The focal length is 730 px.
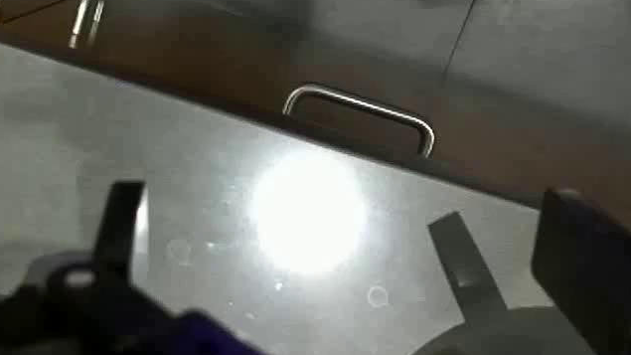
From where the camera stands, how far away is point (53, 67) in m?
0.353

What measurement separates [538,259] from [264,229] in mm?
233

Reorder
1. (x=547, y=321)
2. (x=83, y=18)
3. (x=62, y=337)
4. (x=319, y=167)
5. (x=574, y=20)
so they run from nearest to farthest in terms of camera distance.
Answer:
(x=62, y=337)
(x=319, y=167)
(x=547, y=321)
(x=83, y=18)
(x=574, y=20)

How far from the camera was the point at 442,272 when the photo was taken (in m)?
0.409

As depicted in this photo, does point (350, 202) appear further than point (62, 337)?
Yes

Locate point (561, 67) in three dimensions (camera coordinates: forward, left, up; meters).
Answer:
(1.359, -0.430, 0.198)

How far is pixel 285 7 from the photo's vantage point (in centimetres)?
127.2

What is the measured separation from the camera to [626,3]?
1340mm

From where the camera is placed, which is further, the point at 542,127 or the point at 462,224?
the point at 542,127

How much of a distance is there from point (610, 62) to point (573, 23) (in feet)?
0.323

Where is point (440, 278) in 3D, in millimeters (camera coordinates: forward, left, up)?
(410, -66, -54)

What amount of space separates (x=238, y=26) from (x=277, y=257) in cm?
93.4

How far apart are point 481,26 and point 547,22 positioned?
0.373ft

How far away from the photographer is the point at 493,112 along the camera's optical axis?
1.366 m

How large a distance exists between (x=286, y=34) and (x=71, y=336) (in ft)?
3.974

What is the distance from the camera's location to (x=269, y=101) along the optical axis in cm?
131.0

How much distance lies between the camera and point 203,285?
1.305 feet

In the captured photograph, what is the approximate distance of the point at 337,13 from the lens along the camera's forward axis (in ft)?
4.220

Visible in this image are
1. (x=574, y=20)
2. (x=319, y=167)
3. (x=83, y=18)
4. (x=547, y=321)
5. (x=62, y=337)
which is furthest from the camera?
(x=574, y=20)

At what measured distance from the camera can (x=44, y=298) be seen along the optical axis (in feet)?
0.358

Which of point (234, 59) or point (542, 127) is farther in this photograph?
point (542, 127)

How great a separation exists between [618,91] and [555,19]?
0.582ft

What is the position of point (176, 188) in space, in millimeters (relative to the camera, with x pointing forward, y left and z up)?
(379, 74, -6)
